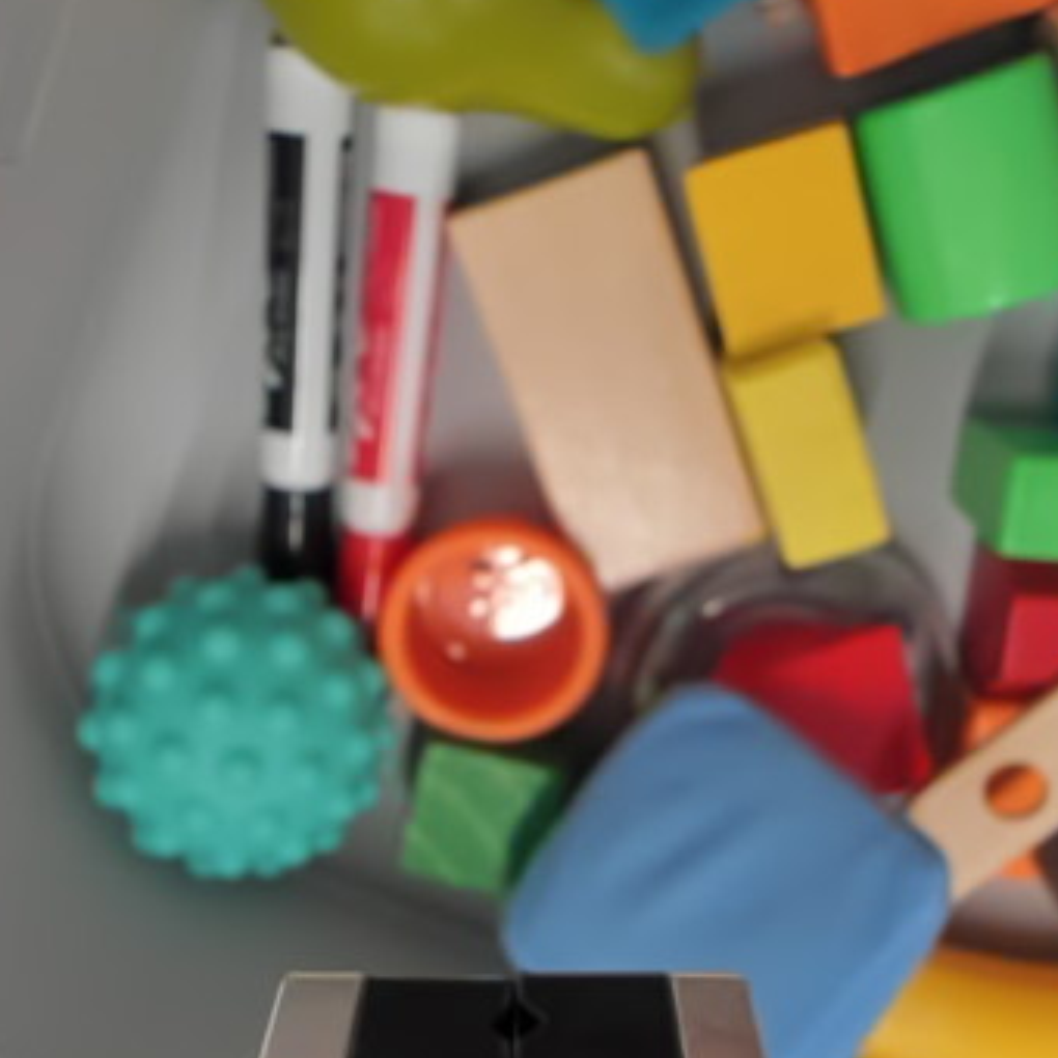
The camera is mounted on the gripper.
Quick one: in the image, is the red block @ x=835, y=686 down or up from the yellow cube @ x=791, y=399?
down
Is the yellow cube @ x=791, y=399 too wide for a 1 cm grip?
yes
